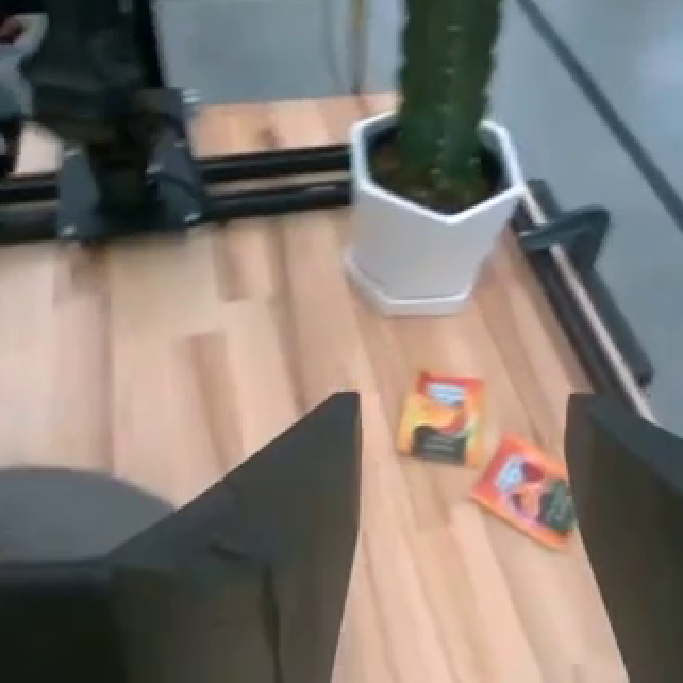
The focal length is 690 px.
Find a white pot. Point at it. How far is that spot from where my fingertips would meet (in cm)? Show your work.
Where the fingertips would meet: at (473, 421), depth ≈ 10.9 cm
White pot: at (420, 250), depth ≈ 54.5 cm
Ahead = object depth - fingertip depth = 54.5 - 10.9 = 43.6 cm
Right of the fingertips ≈ 0.0 cm
Down from the fingertips ≈ -6.1 cm
Distance = √(ahead² + right² + down²) = √(43.6² + 0.0² + (-6.1)²) = 44.0 cm
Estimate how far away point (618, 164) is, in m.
2.163
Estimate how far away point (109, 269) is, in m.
0.617
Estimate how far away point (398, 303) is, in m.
0.603
